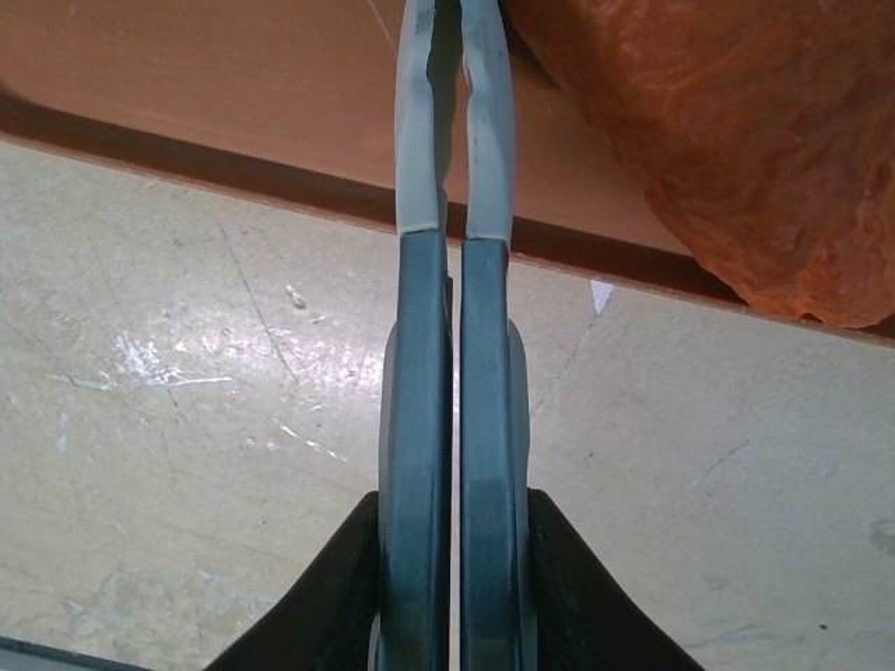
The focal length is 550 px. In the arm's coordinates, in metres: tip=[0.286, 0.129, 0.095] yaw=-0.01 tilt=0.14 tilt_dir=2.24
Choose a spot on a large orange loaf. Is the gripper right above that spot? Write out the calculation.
Large orange loaf: at (713, 154)
Spot straight below the gripper: (456, 519)
Offset right in the picture ≈ 0.049 m
Offset up in the picture ≈ 0.058 m
Picture right, in the arm's axes = (cos(yaw), sin(yaw)) = (cos(-0.01), sin(-0.01)) = (1.000, -0.010)
Picture up, in the arm's axes = (-sin(yaw), cos(yaw)) = (0.010, 1.000)
Move = offset right × picture right + offset up × picture up = 0.049 × (1.000, -0.010) + 0.058 × (0.010, 1.000) = (0.050, 0.058) m
Target = tip + move = (0.286, 0.129) + (0.050, 0.058) = (0.336, 0.187) m
Length of the move = √(0.050² + 0.058²) = 0.077 m
Lined up (within 0.02 m)? 0.077 ≥ 0.02, so no
